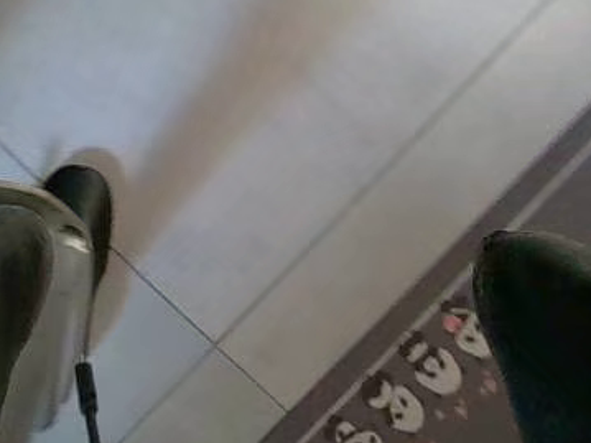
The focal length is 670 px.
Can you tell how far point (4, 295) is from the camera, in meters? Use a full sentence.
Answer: The distance from the camera to point (4, 295) is 0.08m.
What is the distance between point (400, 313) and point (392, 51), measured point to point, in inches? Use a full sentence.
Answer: The direct distance between point (400, 313) and point (392, 51) works out to 10in.
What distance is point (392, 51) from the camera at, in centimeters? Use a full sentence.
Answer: The camera sees point (392, 51) at a depth of 62cm.
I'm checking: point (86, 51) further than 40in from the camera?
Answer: no
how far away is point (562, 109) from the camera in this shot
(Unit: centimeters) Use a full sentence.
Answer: The range from the camera to point (562, 109) is 65cm.
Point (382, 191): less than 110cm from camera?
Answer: yes
